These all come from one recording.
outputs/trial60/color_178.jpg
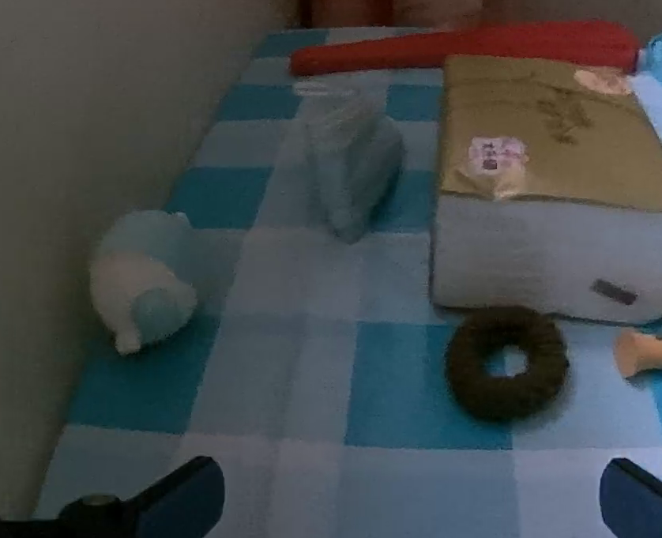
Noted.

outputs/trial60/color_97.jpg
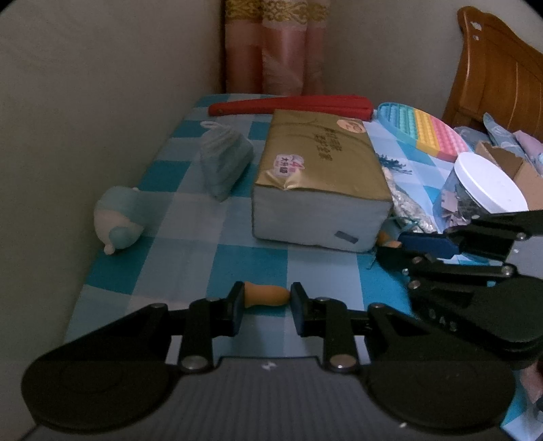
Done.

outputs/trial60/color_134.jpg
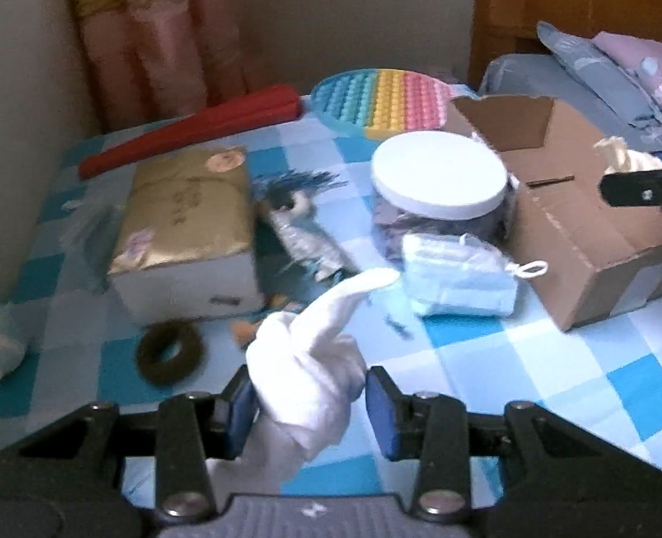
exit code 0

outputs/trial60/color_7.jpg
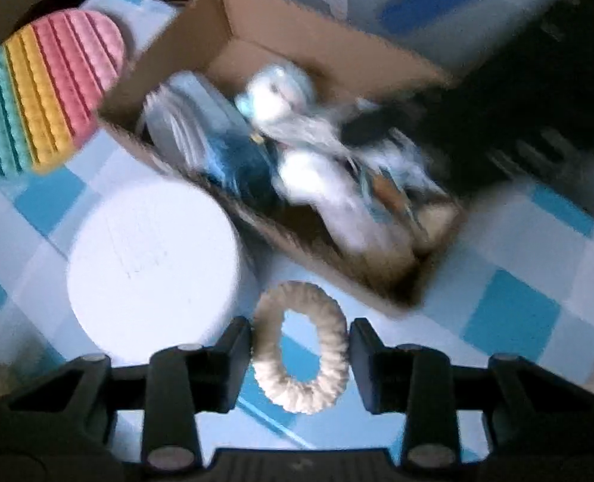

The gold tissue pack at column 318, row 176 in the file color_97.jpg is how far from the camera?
15.8 cm
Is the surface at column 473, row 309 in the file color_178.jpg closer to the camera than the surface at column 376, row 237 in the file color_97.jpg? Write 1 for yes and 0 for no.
0
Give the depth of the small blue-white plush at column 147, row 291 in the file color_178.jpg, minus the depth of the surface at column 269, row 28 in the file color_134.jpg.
-84.0 cm
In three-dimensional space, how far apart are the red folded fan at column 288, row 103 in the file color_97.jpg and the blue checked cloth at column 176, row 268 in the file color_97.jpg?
30.8 cm
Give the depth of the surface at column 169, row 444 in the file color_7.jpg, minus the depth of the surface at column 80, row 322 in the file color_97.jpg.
-7.2 cm
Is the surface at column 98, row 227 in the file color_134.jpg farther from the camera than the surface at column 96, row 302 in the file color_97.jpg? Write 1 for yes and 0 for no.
1
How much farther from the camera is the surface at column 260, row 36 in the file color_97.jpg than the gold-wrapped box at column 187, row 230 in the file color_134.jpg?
17.1 cm
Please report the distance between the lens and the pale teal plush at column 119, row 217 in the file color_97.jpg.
15.9 cm
